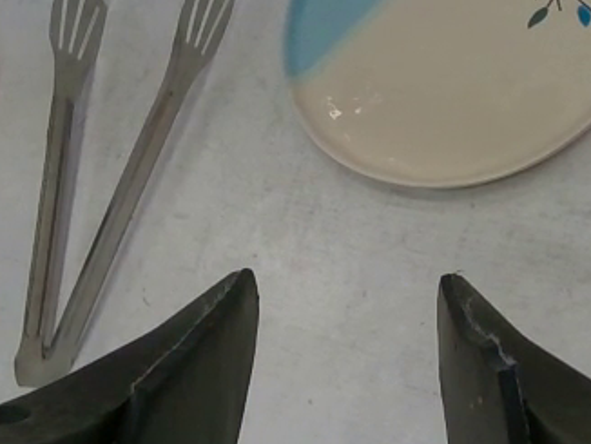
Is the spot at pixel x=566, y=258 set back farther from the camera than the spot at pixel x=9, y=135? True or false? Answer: False
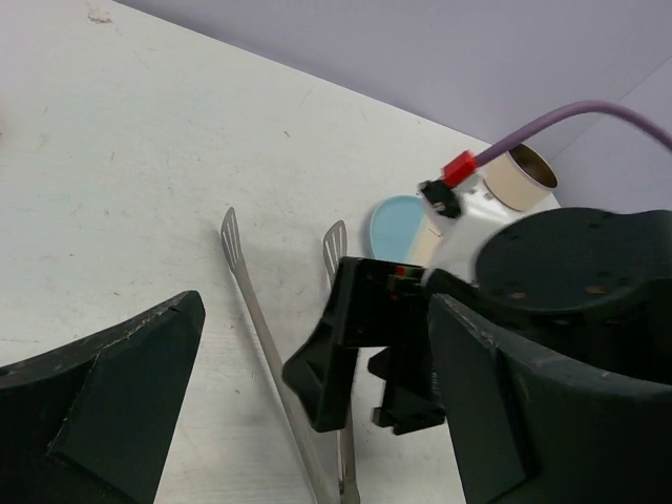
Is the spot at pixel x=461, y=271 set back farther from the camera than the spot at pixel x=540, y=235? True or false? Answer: True
